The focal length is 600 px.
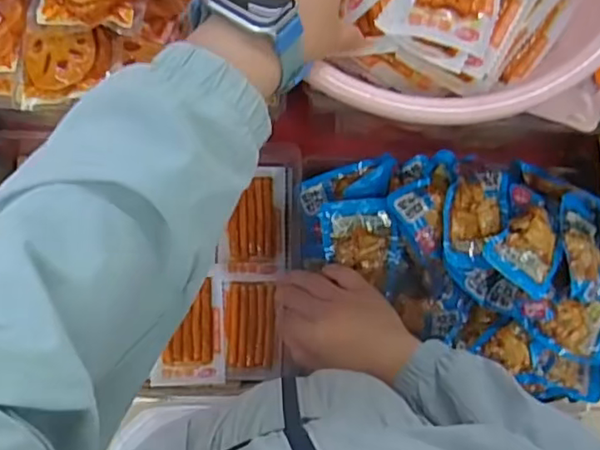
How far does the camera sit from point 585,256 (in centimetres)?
54.4

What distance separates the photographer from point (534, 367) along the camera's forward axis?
1.856ft

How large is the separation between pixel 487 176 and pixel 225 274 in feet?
0.896

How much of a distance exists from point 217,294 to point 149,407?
125mm

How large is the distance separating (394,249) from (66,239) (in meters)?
0.351

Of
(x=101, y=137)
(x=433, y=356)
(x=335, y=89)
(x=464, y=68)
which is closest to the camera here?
(x=101, y=137)

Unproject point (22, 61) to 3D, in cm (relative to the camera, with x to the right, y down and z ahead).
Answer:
(-22.1, -13.1, 47.8)

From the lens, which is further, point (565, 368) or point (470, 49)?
point (565, 368)

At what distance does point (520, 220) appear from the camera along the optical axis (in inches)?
21.24

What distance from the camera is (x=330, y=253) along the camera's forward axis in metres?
0.561

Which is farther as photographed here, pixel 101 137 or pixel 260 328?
pixel 260 328

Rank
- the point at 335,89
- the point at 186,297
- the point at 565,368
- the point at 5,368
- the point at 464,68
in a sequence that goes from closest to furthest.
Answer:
the point at 5,368 < the point at 186,297 < the point at 335,89 < the point at 464,68 < the point at 565,368

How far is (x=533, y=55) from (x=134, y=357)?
0.369 m

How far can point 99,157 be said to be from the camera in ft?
0.916

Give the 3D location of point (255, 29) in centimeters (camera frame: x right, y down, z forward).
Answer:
(-2.3, -10.3, 31.7)

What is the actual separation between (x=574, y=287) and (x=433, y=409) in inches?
7.00

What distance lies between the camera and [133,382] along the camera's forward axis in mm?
328

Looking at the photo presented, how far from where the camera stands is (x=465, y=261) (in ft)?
1.770

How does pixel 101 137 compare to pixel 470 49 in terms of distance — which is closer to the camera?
pixel 101 137

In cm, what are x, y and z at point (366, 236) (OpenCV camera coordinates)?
(6.1, 1.1, 55.2)

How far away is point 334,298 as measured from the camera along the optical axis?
0.531 m

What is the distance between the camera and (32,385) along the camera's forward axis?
24.1 centimetres

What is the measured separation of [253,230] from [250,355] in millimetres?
127
